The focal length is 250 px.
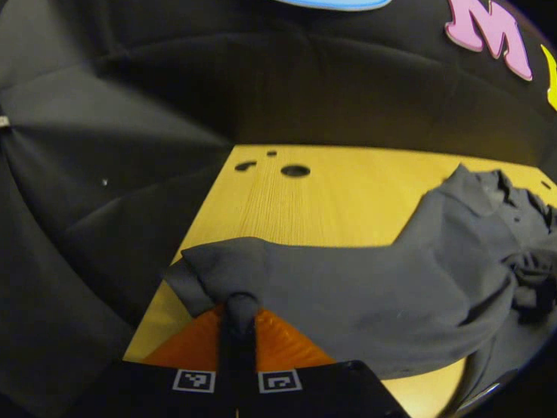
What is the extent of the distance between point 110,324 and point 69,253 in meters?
0.236

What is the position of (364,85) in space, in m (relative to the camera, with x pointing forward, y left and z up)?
(0.384, -0.175, 0.260)

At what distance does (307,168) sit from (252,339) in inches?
14.66

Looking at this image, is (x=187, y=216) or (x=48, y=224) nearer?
(x=48, y=224)

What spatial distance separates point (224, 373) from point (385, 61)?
0.508 m

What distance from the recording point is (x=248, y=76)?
1.222ft

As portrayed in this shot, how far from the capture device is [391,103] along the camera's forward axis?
0.408 meters

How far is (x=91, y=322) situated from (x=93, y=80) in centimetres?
59.8

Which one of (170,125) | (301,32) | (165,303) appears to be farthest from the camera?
(170,125)

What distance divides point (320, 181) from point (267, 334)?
1.063 ft

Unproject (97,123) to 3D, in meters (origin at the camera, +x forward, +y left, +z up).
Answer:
(0.335, 0.333, 0.185)

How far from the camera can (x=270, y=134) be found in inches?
19.45

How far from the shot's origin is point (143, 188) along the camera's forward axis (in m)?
0.451

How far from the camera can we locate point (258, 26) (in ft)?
0.944

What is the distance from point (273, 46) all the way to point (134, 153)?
0.354 meters

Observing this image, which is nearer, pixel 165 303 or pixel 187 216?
pixel 165 303

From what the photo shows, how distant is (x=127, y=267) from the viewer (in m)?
0.467

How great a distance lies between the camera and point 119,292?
46.4cm

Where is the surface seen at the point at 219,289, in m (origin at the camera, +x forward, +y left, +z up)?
(0.142, 0.035, -0.058)

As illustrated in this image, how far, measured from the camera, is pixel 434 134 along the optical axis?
1.485ft

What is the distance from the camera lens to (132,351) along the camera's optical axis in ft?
0.430

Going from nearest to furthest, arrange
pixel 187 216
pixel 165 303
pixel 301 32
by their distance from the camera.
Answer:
pixel 165 303 → pixel 301 32 → pixel 187 216

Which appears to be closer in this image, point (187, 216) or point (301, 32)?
point (301, 32)
